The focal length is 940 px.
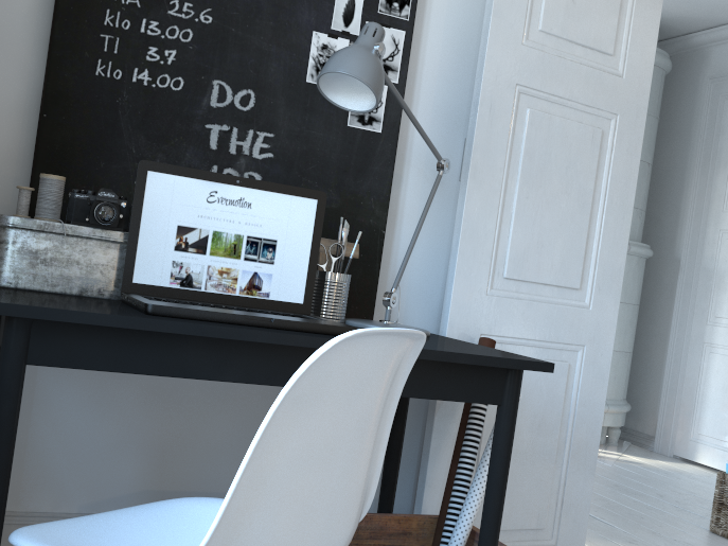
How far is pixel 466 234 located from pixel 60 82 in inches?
44.6

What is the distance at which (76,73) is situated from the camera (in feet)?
7.54

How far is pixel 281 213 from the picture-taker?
2182 millimetres

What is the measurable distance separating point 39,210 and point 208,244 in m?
0.38

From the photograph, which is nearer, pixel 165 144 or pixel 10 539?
pixel 10 539

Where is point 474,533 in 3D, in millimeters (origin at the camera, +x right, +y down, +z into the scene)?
(282, 667, 2397)

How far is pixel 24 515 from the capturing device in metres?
2.35

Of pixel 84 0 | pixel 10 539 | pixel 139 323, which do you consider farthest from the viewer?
pixel 84 0

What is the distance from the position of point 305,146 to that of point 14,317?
3.60ft

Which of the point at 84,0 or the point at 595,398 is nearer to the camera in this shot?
the point at 84,0

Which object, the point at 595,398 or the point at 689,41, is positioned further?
the point at 689,41

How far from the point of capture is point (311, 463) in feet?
4.13

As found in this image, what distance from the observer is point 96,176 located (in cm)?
233

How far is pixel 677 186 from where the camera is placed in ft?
21.1

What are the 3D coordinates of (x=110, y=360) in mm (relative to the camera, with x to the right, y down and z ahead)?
(-463, 161, 1714)

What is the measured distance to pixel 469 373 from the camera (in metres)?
2.01

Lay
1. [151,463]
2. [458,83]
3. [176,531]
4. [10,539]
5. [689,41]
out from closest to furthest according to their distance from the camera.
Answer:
[10,539], [176,531], [151,463], [458,83], [689,41]

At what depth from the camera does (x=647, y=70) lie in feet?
9.69

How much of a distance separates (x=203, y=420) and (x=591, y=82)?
59.4 inches

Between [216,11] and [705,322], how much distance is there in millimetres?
4462

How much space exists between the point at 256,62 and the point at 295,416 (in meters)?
1.47

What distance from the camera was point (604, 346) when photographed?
2.94m

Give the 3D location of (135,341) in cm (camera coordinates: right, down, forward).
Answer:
(-42, 13, 173)
